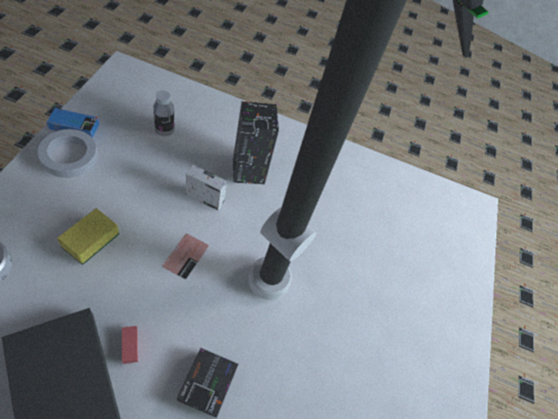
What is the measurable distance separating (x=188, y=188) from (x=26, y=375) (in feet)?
1.401

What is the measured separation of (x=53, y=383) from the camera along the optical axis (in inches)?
25.73

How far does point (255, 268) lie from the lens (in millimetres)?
823

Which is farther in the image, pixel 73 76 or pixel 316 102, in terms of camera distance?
pixel 73 76

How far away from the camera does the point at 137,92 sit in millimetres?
1056

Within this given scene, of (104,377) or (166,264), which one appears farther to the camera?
(166,264)

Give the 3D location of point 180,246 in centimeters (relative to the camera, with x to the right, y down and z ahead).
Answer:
(-19.5, 7.3, 85.6)

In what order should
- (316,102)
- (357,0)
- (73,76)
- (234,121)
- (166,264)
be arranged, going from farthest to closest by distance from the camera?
(73,76)
(234,121)
(166,264)
(316,102)
(357,0)

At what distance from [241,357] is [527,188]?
2119mm

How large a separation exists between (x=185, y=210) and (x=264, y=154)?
0.201 m

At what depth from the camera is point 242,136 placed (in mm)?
837

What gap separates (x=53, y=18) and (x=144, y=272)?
7.053 ft

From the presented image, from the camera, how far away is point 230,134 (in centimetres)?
103.7

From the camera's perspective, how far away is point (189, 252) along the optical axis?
85.3cm

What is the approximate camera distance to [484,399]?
80.3cm

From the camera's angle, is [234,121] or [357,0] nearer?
[357,0]

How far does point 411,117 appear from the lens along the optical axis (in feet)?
8.047

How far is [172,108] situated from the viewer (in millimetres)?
946

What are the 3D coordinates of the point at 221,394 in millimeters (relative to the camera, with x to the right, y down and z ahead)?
(-93, 298, 700)

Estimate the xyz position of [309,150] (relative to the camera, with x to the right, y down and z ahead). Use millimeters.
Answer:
(34, -67, 493)

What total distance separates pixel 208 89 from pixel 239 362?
678mm

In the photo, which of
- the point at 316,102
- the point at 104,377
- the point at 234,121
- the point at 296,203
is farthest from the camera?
the point at 234,121

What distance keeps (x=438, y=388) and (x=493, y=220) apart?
448 millimetres
